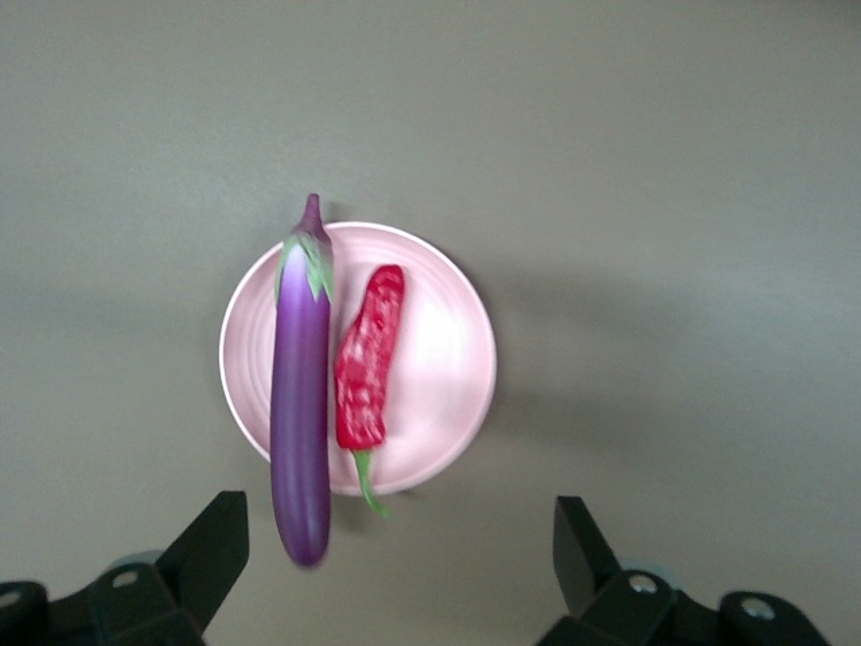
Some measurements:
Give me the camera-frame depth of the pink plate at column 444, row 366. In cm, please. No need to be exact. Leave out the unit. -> 39
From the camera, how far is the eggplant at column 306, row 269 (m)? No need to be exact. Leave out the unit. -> 0.34
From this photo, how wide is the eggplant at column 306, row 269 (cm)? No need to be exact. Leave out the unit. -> 4
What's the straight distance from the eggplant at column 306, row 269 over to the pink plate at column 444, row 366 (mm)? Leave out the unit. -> 125
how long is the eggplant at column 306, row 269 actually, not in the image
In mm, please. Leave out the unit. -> 234
